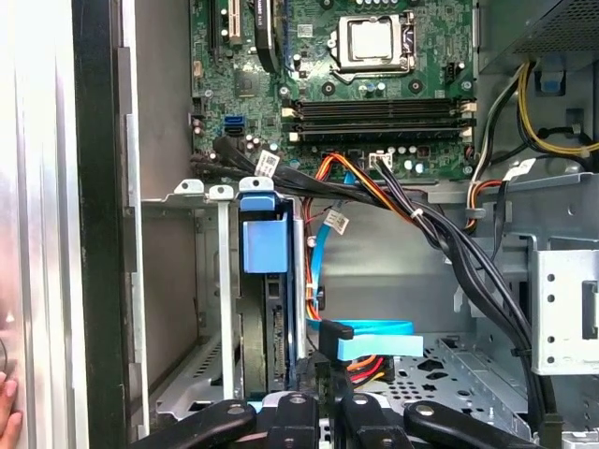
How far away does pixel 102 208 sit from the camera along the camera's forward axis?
17.1 centimetres

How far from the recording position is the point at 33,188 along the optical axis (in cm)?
35.1

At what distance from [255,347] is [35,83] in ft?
1.119

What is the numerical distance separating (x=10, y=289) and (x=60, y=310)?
0.053m

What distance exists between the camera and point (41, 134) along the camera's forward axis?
1.147 feet

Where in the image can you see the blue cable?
(374, 338)

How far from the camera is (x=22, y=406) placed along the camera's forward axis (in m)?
0.360

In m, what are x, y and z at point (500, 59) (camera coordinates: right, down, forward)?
(0.163, -0.138, 0.298)

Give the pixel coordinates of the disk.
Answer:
(266, 310)

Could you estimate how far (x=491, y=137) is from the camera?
0.316m

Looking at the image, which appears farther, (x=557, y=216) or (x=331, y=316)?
(x=331, y=316)

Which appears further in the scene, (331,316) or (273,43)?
(331,316)

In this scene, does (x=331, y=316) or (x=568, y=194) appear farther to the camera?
(x=331, y=316)

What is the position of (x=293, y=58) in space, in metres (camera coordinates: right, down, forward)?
(-0.005, -0.145, 0.314)

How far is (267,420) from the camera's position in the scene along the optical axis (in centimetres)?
10.8

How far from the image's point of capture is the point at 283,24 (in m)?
0.292

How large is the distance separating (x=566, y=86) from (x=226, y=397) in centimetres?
37.2

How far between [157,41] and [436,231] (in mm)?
237

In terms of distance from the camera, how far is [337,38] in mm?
318
